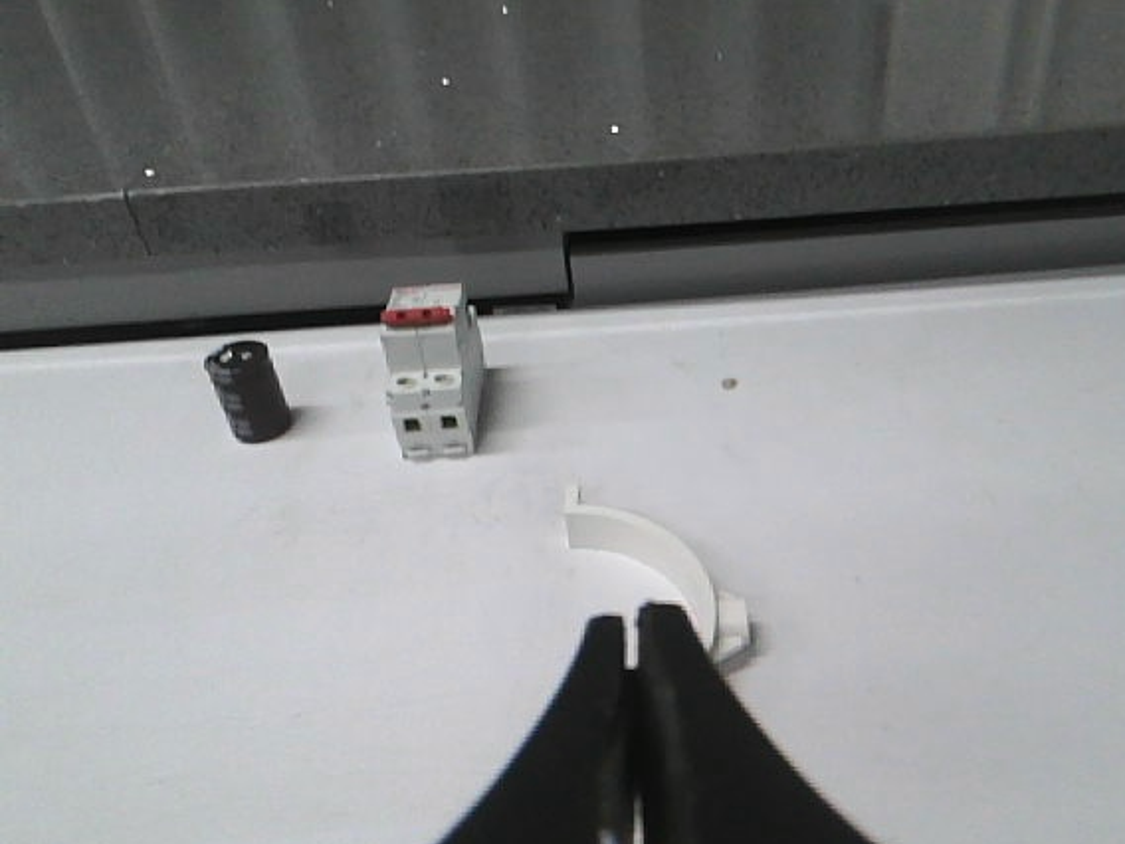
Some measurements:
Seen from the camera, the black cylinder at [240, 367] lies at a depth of 18.7 in.
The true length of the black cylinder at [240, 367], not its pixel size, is 2.0 in.
